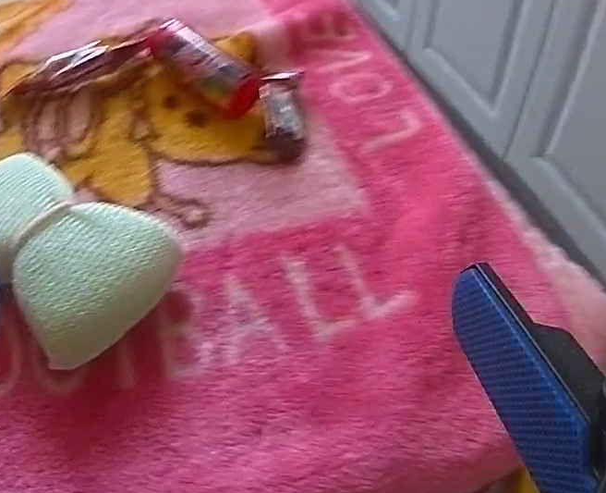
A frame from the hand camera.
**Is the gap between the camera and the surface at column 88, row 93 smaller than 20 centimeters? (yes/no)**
No.

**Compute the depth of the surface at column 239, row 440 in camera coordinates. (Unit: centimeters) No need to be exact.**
22 centimeters from the camera.

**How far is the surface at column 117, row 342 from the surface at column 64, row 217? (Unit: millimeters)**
About 63 millimeters.

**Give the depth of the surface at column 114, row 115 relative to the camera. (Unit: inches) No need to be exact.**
It's 14 inches away.

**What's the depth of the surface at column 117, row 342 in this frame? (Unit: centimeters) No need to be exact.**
Depth: 25 centimeters.

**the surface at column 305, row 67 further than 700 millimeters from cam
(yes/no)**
No.

